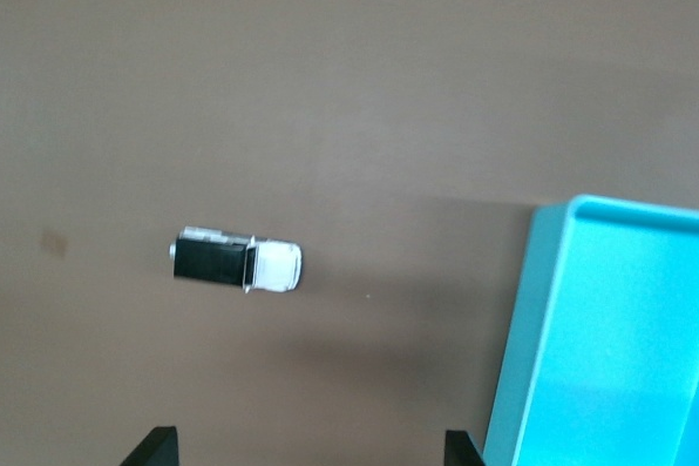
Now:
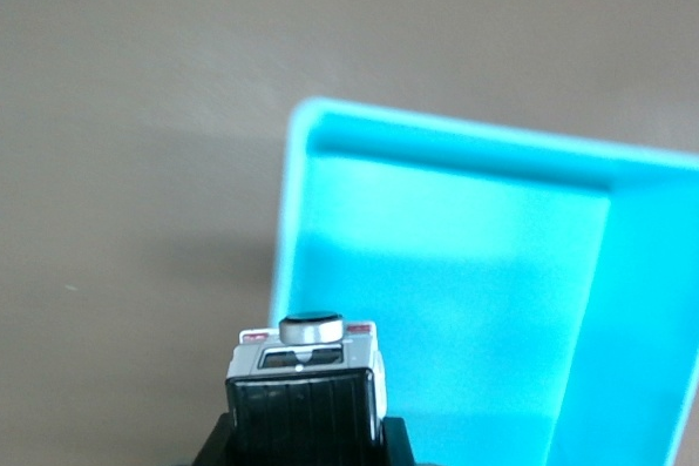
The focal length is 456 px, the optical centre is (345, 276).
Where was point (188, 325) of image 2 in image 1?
[442, 322]
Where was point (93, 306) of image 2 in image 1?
[382, 308]
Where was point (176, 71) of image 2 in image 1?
[452, 160]
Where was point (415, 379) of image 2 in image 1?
[591, 365]
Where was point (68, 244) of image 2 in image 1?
[372, 268]
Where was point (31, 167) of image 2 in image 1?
[355, 219]
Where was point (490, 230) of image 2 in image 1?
[650, 264]
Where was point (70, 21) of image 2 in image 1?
[391, 132]
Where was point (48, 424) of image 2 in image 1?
[343, 385]
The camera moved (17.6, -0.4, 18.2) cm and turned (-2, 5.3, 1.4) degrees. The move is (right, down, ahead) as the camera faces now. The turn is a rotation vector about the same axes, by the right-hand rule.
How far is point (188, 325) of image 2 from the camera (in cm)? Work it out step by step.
Same point in image 1: (442, 322)
Lens distortion: small
Without the rotation = (442, 322) rotated by (2, -5.3, -1.4) degrees = (399, 304)
Shift in x = 399 - 188 = 211 px
Pixels from centre = 399 - 345 = 54 px
Depth = (focal length * move right - pixels from centre * move ahead) / shift = (456 * 17.6 - 54 * 18.2) / 211 = (8025.6 - 982.8) / 211 = 7042.8 / 211 = 33.4 cm
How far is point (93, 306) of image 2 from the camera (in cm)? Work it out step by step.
Same point in image 1: (382, 308)
Lens distortion: small
Without the rotation = (382, 308) rotated by (2, -5.3, -1.4) degrees = (340, 292)
Shift in x = 340 - 93 = 247 px
Pixels from centre = 340 - 345 = -5 px
Depth = (focal length * move right - pixels from centre * move ahead) / shift = (456 * 17.6 - (-5) * 18.2) / 247 = (8025.6 - (-91)) / 247 = 8116.6 / 247 = 32.9 cm
